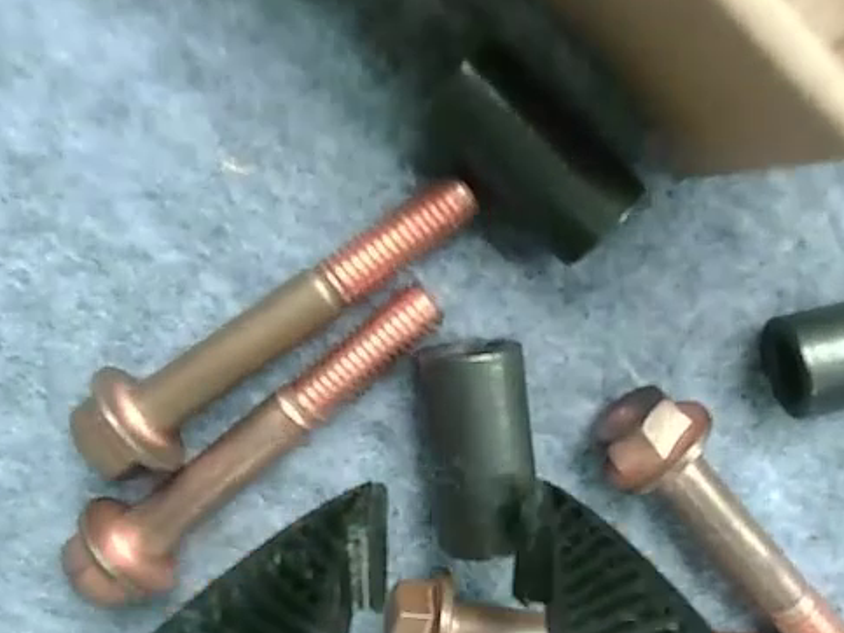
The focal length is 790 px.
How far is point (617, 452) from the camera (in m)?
0.13
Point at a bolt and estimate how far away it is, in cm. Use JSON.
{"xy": [476, 630], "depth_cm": 13.4}
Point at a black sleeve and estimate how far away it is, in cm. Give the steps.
Pixel: (476, 445)
Edge pixels: (428, 455), (532, 444)
Apparent span = sqrt((532 - 428)^2 + (455 - 444)^2) = 105 px
True span: about 1.7 cm
Depth = focal length * true span / apparent span = 790 * 1.7 / 105 = 12.8 cm
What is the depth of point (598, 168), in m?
0.12
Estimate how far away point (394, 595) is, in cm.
13.8
